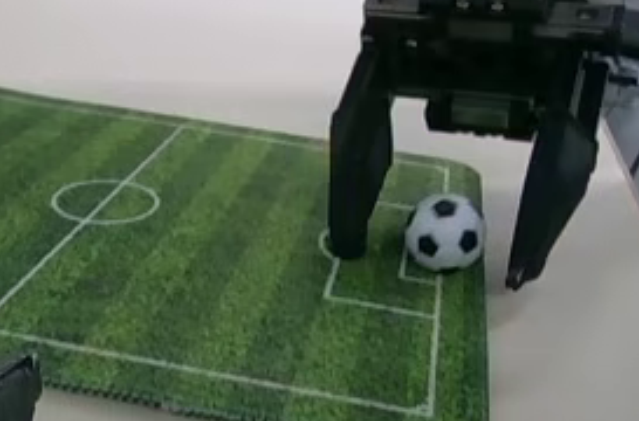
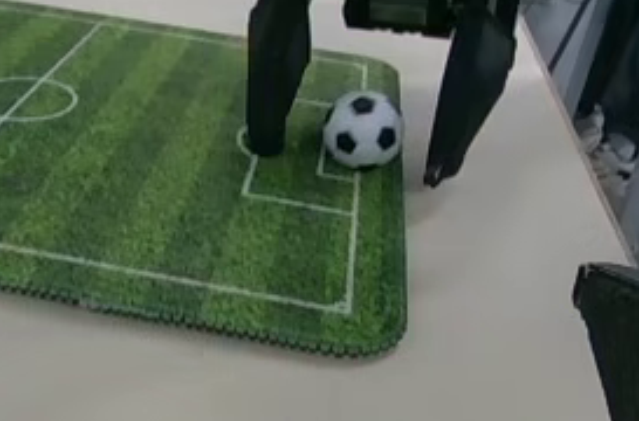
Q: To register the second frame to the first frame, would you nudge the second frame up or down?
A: down
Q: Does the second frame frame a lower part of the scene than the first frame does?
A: yes
